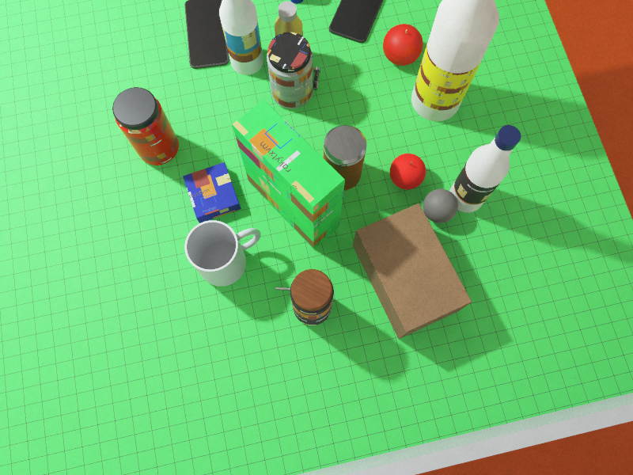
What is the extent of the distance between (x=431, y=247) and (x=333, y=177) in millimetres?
207

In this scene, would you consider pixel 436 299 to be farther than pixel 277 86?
No

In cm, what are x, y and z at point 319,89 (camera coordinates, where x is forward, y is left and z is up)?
(105.6, -0.5, 26.9)

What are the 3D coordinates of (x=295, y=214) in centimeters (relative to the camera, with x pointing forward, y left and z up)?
(89.1, 3.2, 3.5)

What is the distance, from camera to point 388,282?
2.849ft

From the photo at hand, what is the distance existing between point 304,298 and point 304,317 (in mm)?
76

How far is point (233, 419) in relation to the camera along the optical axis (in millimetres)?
894

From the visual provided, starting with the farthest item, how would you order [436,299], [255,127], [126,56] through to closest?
[126,56] → [436,299] → [255,127]

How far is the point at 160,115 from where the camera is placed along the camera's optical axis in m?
0.900

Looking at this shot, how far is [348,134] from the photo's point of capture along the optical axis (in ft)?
2.942

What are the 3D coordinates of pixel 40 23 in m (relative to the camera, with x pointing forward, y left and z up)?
(1.094, 0.518, 0.402)

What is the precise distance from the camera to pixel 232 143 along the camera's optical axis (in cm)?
102.5

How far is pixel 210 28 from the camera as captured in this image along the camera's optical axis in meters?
1.083

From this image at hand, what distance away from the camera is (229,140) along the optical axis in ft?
3.369

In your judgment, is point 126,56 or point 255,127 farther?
point 126,56

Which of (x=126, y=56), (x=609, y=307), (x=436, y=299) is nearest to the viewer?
(x=436, y=299)

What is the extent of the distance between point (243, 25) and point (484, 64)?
17.70 inches

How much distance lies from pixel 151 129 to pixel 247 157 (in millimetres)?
158

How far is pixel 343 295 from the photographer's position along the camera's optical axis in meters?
0.949

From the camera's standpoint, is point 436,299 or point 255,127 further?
point 436,299

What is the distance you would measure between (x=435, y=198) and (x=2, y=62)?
0.822 meters

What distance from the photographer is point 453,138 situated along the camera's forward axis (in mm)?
1029

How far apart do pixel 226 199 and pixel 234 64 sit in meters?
0.259
